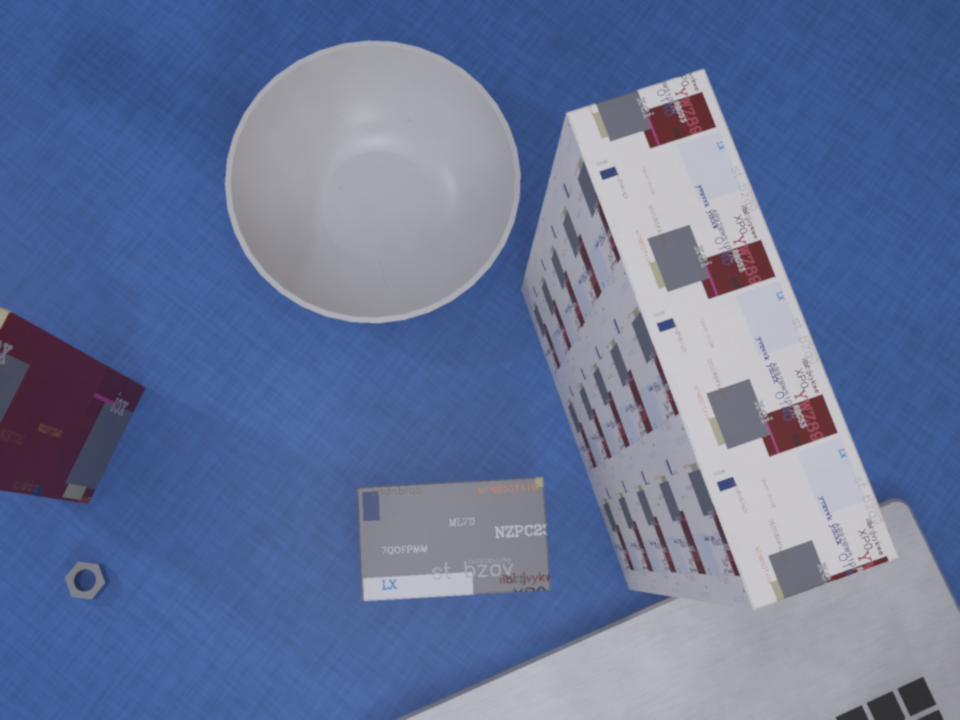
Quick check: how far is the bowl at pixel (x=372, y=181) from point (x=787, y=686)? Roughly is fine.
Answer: around 37cm
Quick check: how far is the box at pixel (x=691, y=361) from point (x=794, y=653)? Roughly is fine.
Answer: around 30cm
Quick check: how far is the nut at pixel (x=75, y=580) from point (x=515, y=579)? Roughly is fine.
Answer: around 25cm
